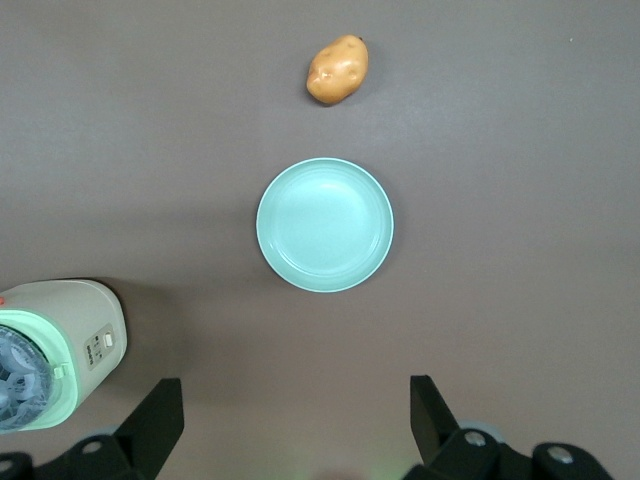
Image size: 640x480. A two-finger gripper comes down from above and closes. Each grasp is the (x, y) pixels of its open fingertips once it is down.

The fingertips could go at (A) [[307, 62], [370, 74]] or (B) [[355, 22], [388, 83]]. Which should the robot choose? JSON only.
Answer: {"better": "A", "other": "slips"}

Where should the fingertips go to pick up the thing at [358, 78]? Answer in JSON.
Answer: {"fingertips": [[321, 43], [355, 101]]}

